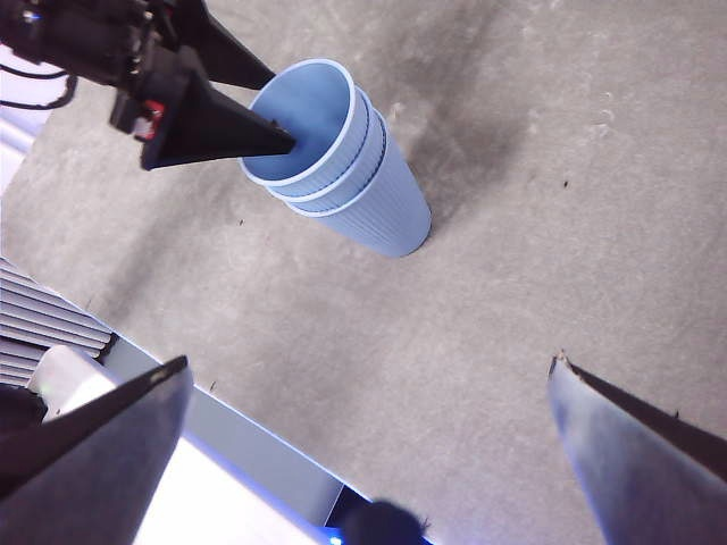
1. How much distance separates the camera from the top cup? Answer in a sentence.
In camera coordinates, the top cup has a depth of 32.2 cm.
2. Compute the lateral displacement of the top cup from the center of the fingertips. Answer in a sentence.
The left/right gap between the gripper fingers and the top cup measures 3.7 cm left.
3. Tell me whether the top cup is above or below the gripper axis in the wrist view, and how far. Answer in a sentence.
Looking through the wrist camera, the vertical separation between the gripper's forward line and the top cup is 5.7 cm up.
